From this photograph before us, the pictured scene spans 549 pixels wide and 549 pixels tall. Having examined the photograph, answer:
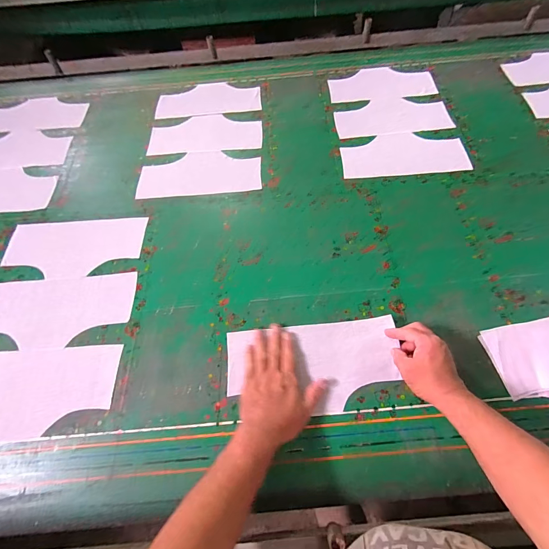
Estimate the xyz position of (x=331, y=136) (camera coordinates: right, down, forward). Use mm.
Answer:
(157, -378, 863)

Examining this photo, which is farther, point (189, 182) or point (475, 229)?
point (189, 182)

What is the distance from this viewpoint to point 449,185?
0.753 m

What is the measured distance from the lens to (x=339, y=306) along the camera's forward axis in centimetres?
62.5

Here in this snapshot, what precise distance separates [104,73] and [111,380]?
1109 millimetres

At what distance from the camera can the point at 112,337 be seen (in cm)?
63.8

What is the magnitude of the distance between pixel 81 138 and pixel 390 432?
1.092 metres

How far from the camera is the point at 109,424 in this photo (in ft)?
1.855

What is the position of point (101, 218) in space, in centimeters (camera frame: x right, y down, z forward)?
(-41.9, -13.8, 80.1)

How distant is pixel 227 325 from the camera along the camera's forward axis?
0.627 metres

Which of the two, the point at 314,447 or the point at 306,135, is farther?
the point at 306,135

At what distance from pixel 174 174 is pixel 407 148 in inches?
24.05

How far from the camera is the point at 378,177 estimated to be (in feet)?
2.570

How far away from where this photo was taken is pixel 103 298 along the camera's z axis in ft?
2.245

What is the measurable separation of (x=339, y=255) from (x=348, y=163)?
0.909 feet

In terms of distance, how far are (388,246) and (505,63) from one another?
85.3cm

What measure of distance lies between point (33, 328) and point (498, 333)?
2.915 ft

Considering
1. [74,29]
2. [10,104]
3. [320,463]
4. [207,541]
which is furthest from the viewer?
[74,29]

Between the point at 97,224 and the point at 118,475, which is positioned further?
the point at 97,224

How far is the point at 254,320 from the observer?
0.625 meters

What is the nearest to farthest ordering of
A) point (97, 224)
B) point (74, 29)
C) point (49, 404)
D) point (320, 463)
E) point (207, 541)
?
1. point (207, 541)
2. point (320, 463)
3. point (49, 404)
4. point (97, 224)
5. point (74, 29)

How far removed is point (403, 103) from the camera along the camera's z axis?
36.18 inches

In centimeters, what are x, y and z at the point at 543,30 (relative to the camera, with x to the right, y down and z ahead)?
(99.2, -90.2, 112.2)
